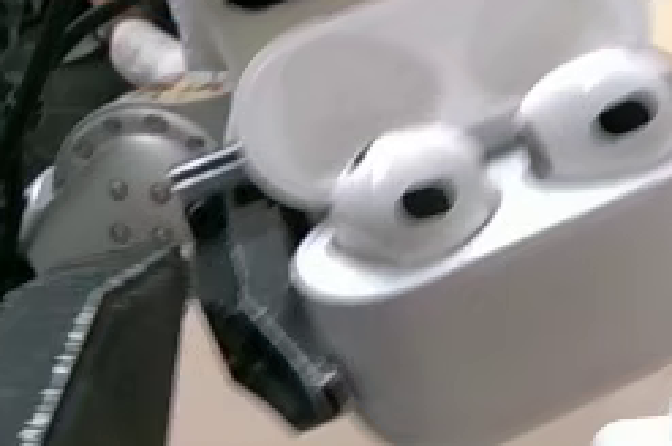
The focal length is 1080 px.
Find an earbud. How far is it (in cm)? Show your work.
Pixel: (417, 194)
Edge pixels: (336, 194), (496, 194)
Apparent span = 496 - 336 = 160 px
Physical span ≈ 1.8 cm
Depth = focal length × physical span / apparent span = 1080 × 1.8 / 160 = 12.2 cm
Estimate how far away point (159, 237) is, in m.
0.298
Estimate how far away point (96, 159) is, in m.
0.293
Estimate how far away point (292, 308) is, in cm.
14.1
